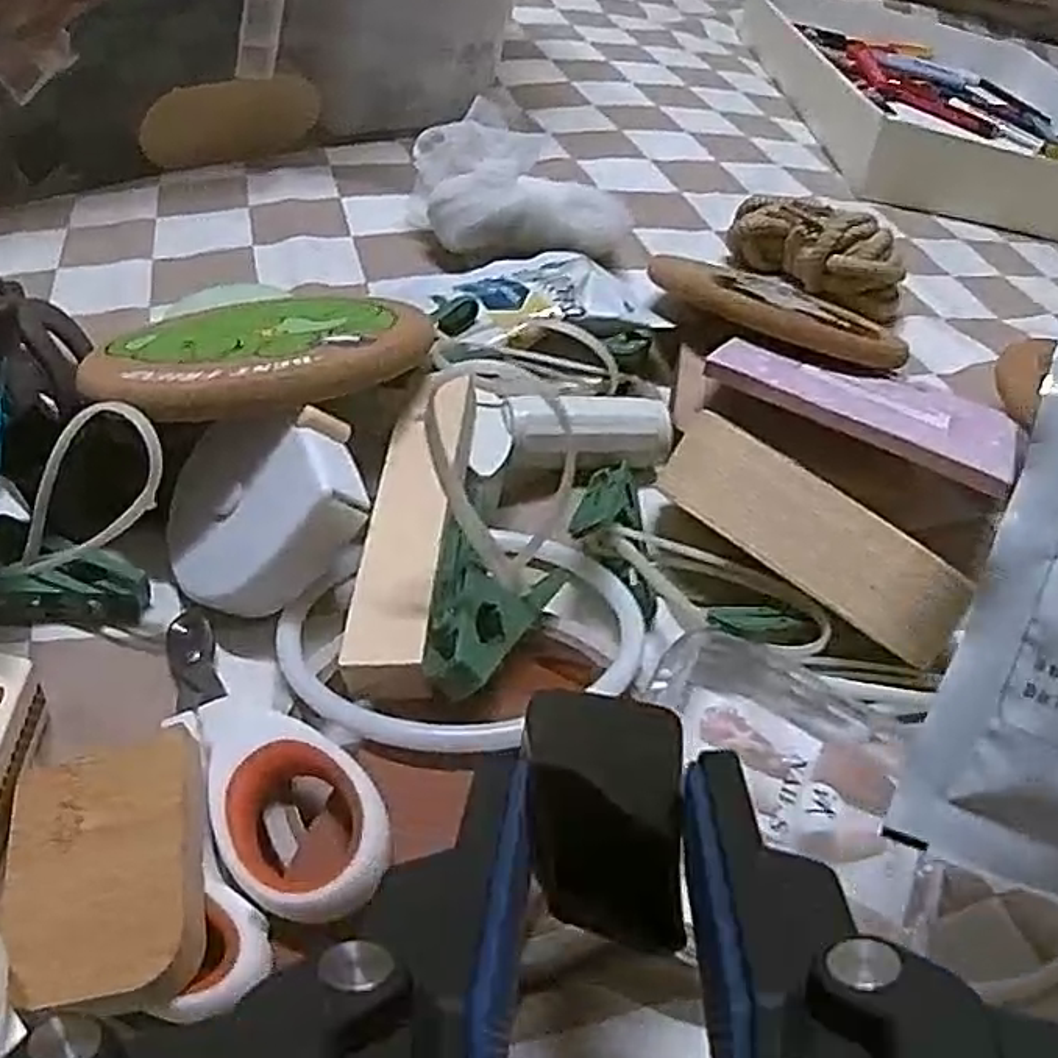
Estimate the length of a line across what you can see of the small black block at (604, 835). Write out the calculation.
Real span ≈ 3.4 cm
Opposite edges: (601, 697), (607, 940)
Span in the image = √((607 - 601)² + (940 - 697)²) = 243 px
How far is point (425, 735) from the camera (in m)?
0.178
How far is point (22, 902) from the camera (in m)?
0.139
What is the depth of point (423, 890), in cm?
9.3
